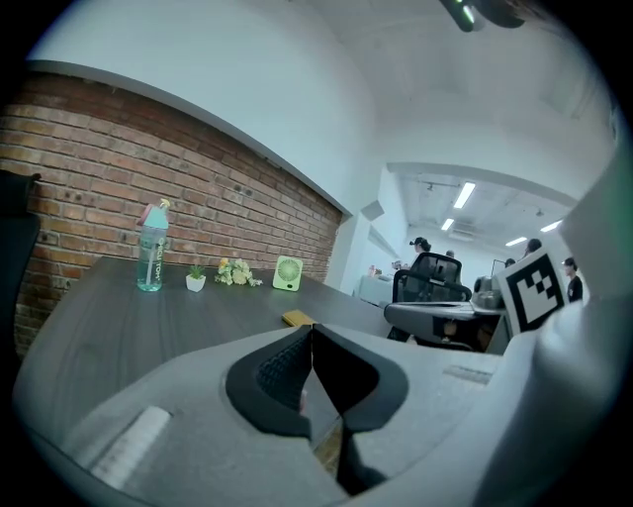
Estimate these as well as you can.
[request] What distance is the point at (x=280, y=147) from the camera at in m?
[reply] 0.691 meters
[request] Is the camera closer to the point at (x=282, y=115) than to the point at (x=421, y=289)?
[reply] Yes
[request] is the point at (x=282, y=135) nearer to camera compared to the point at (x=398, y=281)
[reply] Yes
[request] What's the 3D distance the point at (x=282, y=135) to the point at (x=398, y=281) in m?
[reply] 1.129 meters
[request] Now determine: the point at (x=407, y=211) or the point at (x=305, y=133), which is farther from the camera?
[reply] The point at (x=407, y=211)
